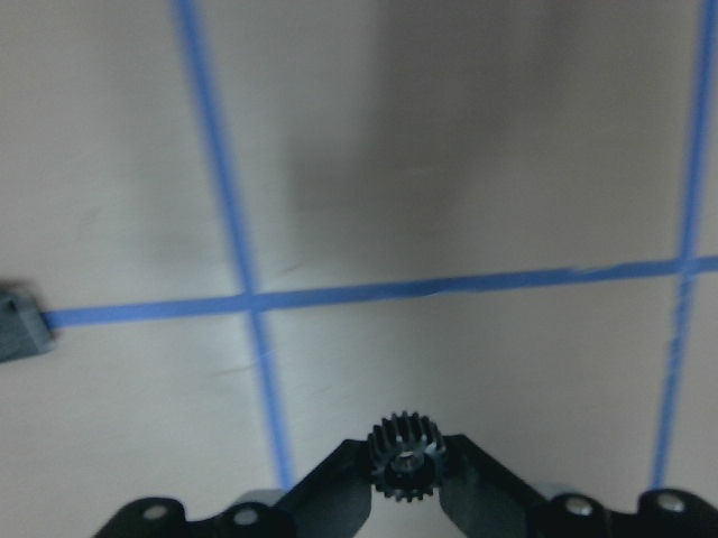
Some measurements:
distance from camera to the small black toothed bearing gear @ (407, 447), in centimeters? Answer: 14 centimeters.
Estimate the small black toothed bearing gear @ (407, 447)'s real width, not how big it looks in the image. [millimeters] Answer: 20 millimeters.
